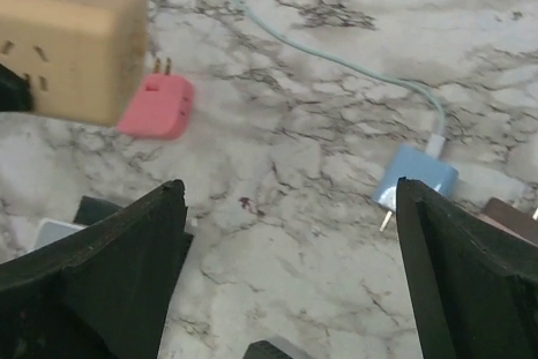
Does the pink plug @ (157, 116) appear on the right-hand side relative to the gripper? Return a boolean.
False
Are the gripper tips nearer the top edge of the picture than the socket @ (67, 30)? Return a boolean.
False
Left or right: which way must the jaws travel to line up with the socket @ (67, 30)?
left
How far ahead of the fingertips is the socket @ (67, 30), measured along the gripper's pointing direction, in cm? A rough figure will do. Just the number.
7
